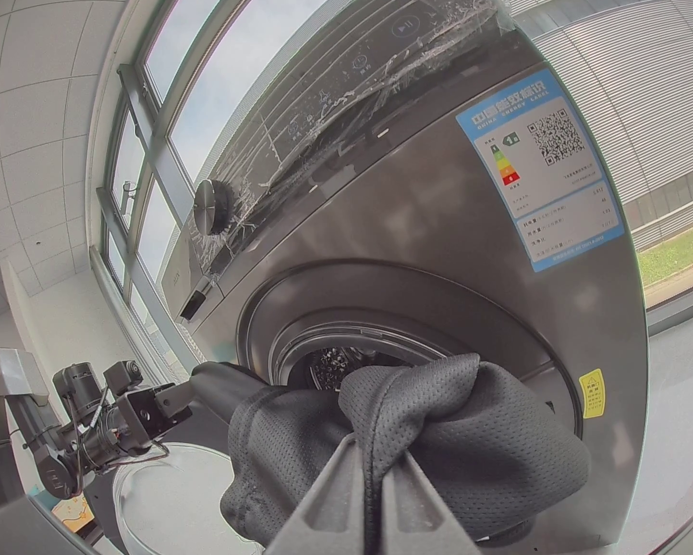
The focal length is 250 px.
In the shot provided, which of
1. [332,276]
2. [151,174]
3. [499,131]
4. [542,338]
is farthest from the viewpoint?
[151,174]

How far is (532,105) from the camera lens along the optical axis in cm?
10.6

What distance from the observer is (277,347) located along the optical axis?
307mm

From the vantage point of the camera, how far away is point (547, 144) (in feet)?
0.361

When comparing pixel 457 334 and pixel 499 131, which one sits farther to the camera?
pixel 457 334

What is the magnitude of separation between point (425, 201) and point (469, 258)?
48 millimetres

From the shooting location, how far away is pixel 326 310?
241 mm

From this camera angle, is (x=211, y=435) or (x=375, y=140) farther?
(x=211, y=435)

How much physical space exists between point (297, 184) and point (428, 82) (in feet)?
0.390

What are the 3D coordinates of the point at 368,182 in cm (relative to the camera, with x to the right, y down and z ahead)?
(1.5, -6.7, 17.1)

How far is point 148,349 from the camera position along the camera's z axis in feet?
9.214

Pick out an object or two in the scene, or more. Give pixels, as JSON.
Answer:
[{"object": "bunched garment", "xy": [443, 444]}]

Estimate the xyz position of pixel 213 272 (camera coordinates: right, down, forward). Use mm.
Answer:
(-165, -8, 292)

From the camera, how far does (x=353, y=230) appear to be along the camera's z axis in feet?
0.625

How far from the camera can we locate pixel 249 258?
25.6 cm

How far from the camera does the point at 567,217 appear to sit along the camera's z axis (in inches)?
4.60

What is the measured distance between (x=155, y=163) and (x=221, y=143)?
538mm

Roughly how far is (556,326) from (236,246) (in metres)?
0.297
